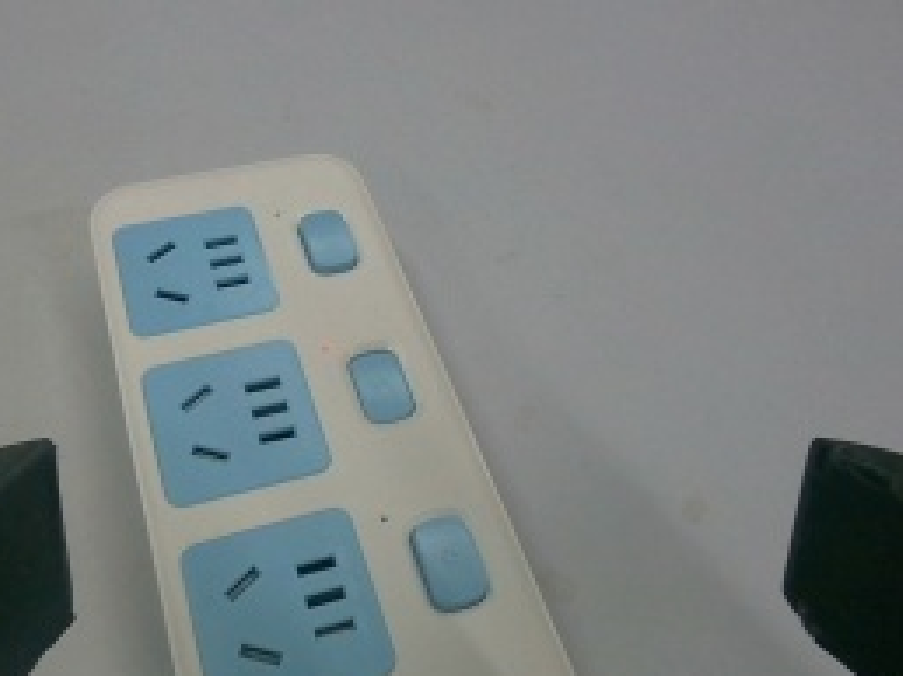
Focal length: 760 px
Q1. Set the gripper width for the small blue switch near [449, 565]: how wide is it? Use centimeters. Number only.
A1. 1.2

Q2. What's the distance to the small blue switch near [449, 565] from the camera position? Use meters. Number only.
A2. 0.146

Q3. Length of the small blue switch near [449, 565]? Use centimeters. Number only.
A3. 1.8

